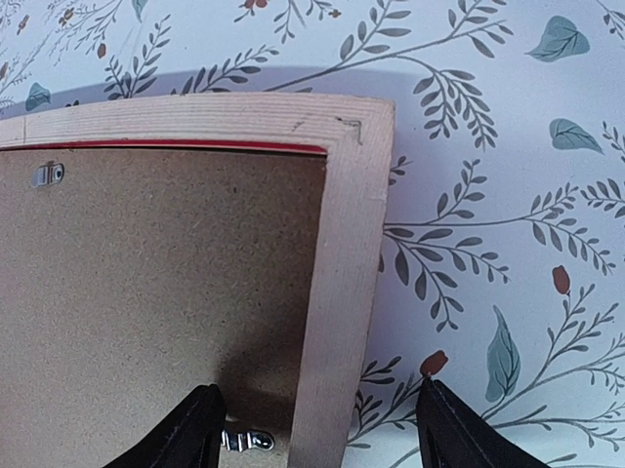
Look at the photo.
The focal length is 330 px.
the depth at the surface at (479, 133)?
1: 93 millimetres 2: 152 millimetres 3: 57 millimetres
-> 1: 93 millimetres
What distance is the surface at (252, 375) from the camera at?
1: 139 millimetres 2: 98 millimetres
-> 2: 98 millimetres
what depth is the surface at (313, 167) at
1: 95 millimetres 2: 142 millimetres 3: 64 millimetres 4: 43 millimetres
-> 1: 95 millimetres
